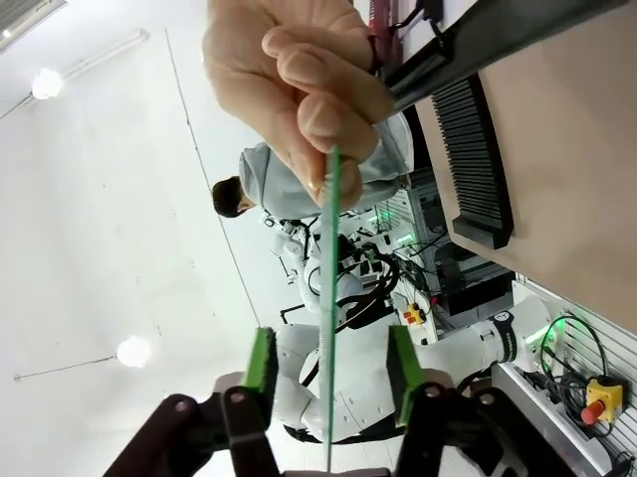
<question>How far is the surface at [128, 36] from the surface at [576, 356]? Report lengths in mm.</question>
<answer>5827 millimeters</answer>
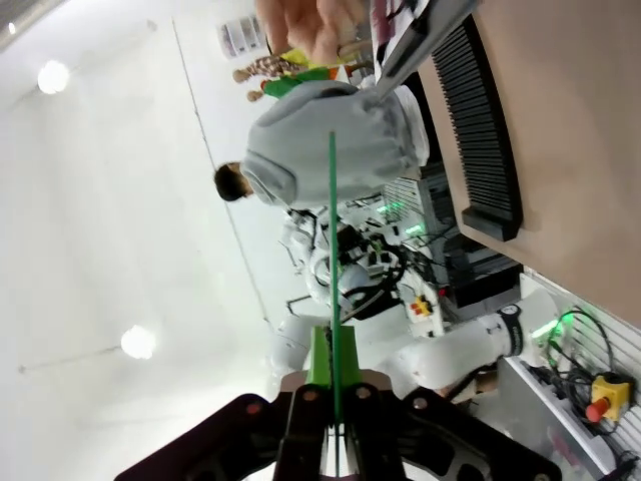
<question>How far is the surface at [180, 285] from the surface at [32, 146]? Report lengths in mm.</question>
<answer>3304 millimeters</answer>
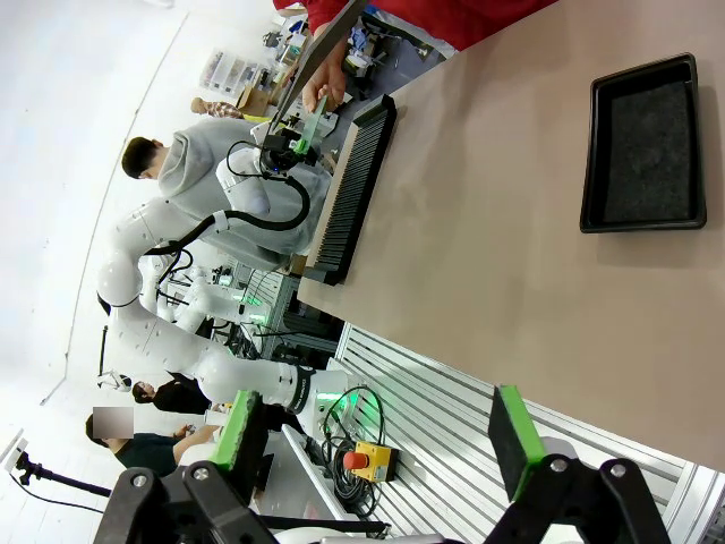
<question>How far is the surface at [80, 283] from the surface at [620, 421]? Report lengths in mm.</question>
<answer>5627 millimeters</answer>
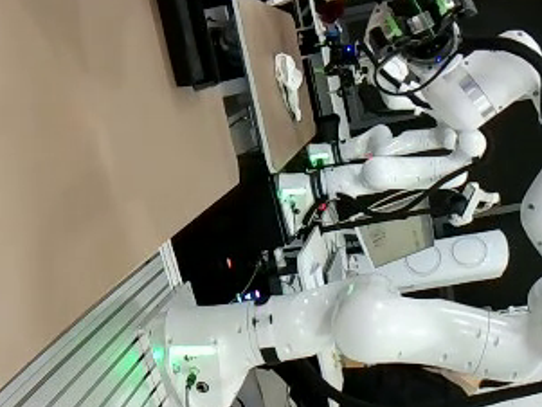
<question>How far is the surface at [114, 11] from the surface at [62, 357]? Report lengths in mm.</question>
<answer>430 millimeters</answer>
